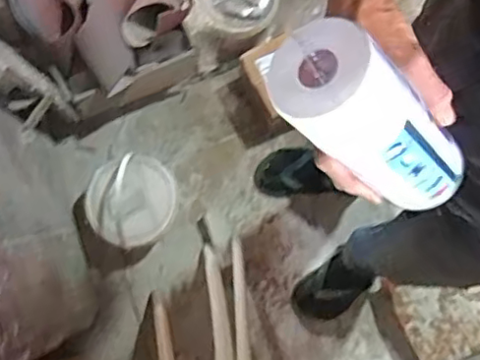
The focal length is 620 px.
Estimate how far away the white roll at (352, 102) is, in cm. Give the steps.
Endpoints: (283, 42), (458, 190)
Real size ≈ 14.0 cm
Size in the image = √((458 − 283)² + (190 − 42)²) = 229 px
Distance = focal length × real size ÷ size in the image = 620 × 14.0 ÷ 229 = 37.9 cm
